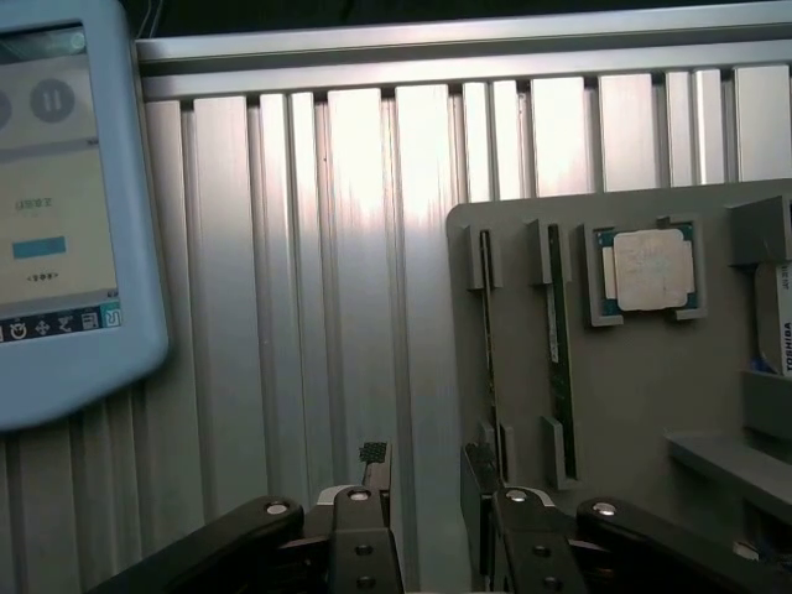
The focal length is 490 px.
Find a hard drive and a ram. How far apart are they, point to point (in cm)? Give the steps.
Hard drive: pixel (780, 314), depth: about 25.2 cm
Ram: pixel (490, 359), depth: about 27.6 cm
Offset in the image plane: about 15.0 cm
Depth offset = 27.6 - 25.2 = 2.4 cm
Total distance = sqrt(offset in the image plane^2 + depth offset^2) = sqrt(15.0^2 + 2.4^2) = 15.2 cm
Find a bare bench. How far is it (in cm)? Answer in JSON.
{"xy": [335, 274], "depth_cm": 28.9}
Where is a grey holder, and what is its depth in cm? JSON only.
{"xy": [644, 410], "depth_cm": 27.8}
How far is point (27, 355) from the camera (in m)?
0.255
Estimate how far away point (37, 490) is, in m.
0.292
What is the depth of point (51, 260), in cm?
25.9
